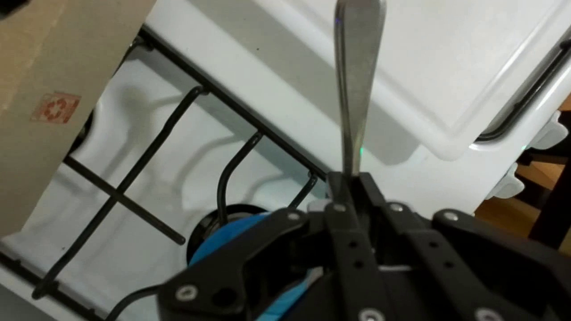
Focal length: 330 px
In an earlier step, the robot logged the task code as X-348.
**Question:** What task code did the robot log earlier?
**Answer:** The robot logged the task code X-348.

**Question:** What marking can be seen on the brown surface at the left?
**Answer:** It has a reddish square mark with a recycling-style arrow symbol.

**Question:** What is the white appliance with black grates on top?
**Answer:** A gas stove

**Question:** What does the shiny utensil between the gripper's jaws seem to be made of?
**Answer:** Metal

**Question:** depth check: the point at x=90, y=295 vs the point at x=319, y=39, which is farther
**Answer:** The point at x=90, y=295

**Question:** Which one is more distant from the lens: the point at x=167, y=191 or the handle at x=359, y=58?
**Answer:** The point at x=167, y=191

